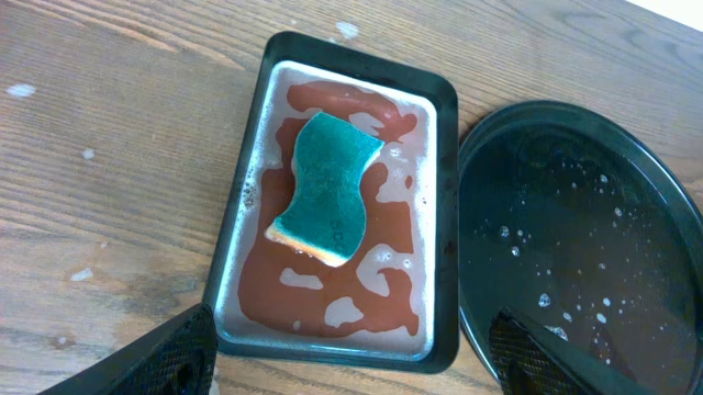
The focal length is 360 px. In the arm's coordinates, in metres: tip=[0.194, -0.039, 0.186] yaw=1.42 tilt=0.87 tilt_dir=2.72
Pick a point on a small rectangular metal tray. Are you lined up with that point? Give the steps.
Small rectangular metal tray: pixel (363, 313)
Spot straight below the gripper: (278, 331)
Gap right in the image ≈ 0.066 m
Gap up in the image ≈ 0.014 m
Image right, in the arm's axes = (cos(yaw), sin(yaw)) = (cos(1.42), sin(1.42)) = (0.150, 0.989)
Image up, in the arm's axes = (-sin(yaw), cos(yaw)) = (-0.989, 0.150)
Move = gap right × image right + gap up × image up = 0.066 × (0.150, 0.989) + 0.014 × (-0.989, 0.150) = (-0.004, 0.067) m
Goal = tip + move = (0.194, -0.039) + (-0.004, 0.067) = (0.190, 0.028) m
Length of the move = √((-0.004)² + 0.067²) = 0.067 m
Lined up (within 0.02 m)? 0.067 ≥ 0.02, so no
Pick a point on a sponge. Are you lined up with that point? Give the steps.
Sponge: pixel (319, 226)
Spot straight below the gripper: (278, 331)
Gap right in the image ≈ 0.022 m
Gap up in the image ≈ 0.075 m
Image right, in the arm's axes = (cos(yaw), sin(yaw)) = (cos(1.42), sin(1.42)) = (0.150, 0.989)
Image up, in the arm's axes = (-sin(yaw), cos(yaw)) = (-0.989, 0.150)
Move = gap right × image right + gap up × image up = 0.022 × (0.150, 0.989) + 0.075 × (-0.989, 0.150) = (-0.071, 0.033) m
Goal = tip + move = (0.194, -0.039) + (-0.071, 0.033) = (0.123, -0.006) m
Length of the move = √((-0.071)² + 0.033²) = 0.078 m
Lined up (within 0.02 m)? 0.078 ≥ 0.02, so no
